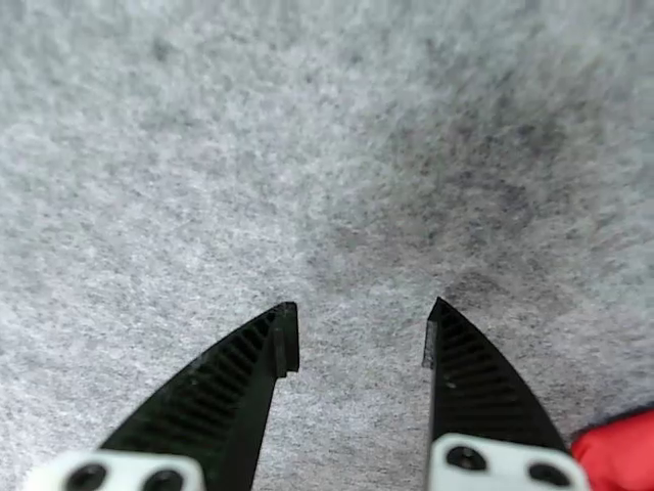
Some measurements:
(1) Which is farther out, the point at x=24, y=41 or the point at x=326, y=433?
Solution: The point at x=326, y=433
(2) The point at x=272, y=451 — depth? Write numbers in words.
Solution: Eight inches
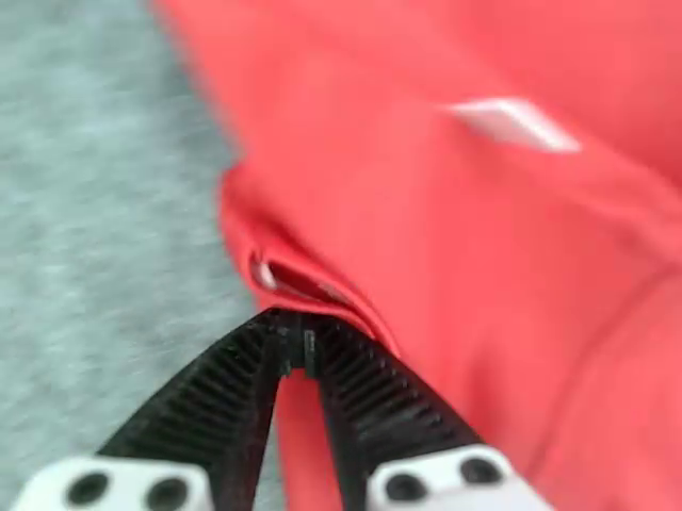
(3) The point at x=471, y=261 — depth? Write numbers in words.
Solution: Five inches
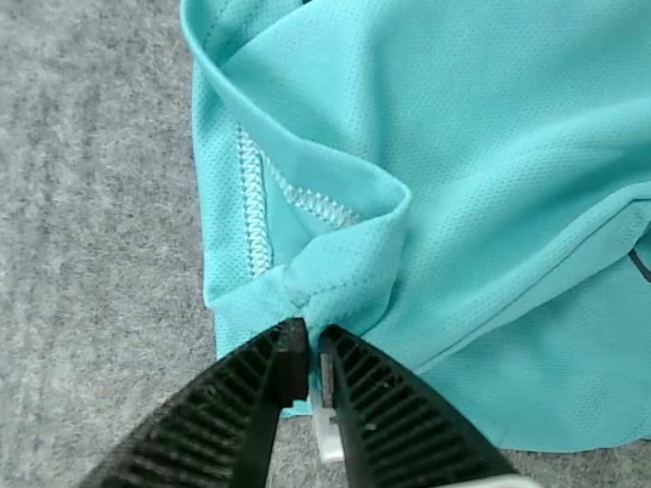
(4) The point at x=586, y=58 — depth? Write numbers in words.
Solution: Six inches
